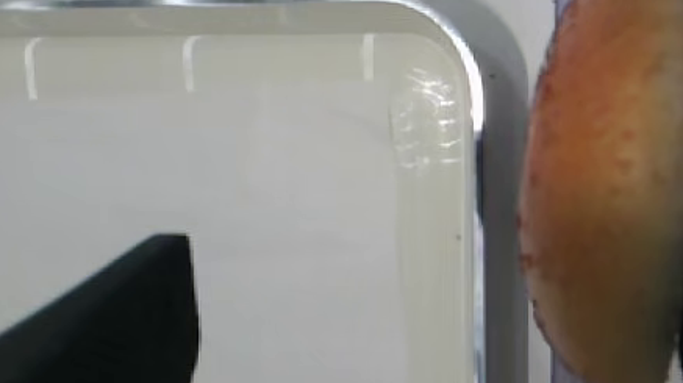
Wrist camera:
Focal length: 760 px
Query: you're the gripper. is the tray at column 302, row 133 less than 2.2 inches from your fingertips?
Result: No
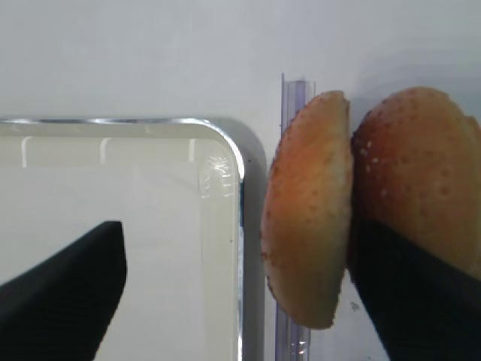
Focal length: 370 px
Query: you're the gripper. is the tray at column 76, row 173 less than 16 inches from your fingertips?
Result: Yes
